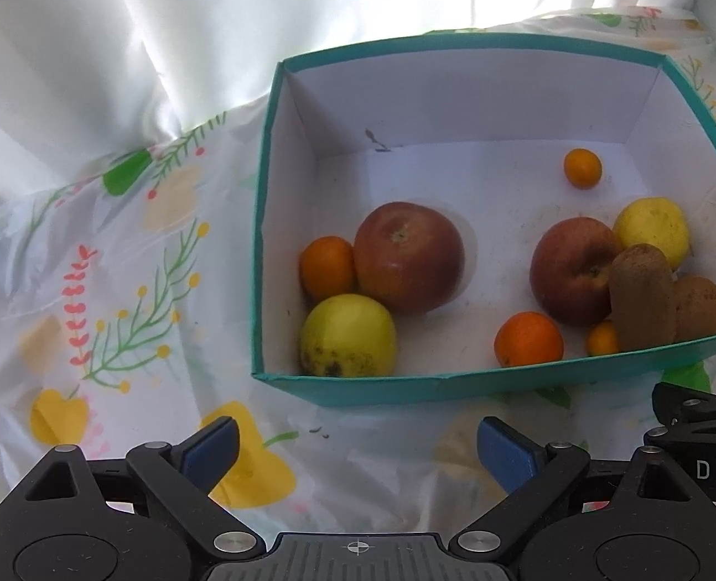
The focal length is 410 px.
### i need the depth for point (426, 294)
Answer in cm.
23.9 centimetres

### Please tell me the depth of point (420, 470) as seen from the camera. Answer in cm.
23.6 centimetres

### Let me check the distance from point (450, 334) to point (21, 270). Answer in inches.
16.3 inches

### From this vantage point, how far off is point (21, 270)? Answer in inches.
12.7 inches

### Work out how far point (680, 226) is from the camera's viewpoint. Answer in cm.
21.1 centimetres

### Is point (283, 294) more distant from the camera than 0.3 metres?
no

